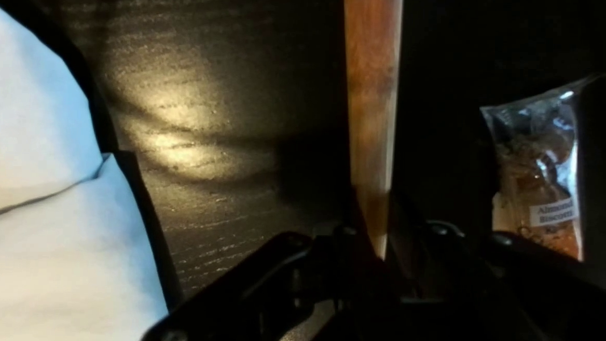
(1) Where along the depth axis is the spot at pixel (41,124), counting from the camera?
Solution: 5.6in
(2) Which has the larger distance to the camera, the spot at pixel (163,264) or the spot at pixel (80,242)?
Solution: the spot at pixel (163,264)
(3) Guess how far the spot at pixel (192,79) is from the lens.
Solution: 6.2in
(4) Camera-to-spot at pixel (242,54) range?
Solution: 6.1in
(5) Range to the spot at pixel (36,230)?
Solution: 5.7in
